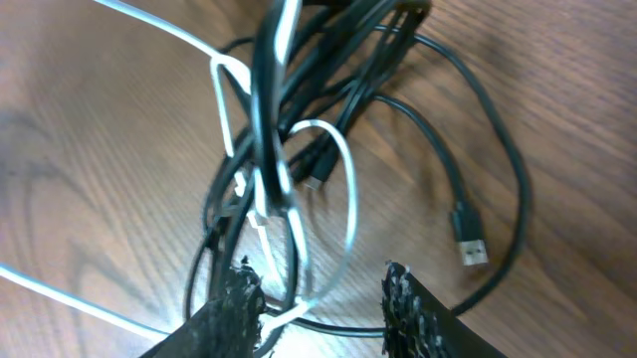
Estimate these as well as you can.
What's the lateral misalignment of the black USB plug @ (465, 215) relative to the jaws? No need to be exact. 0.08 m to the right, more or less.
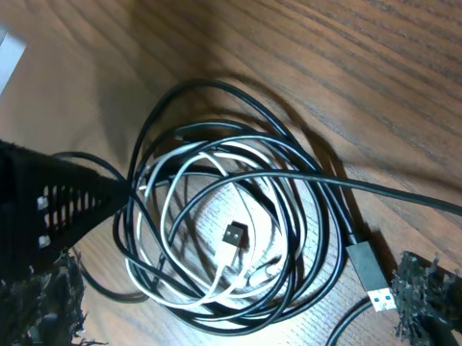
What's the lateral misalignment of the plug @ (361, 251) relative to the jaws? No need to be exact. 0.07 m to the right, more or less.
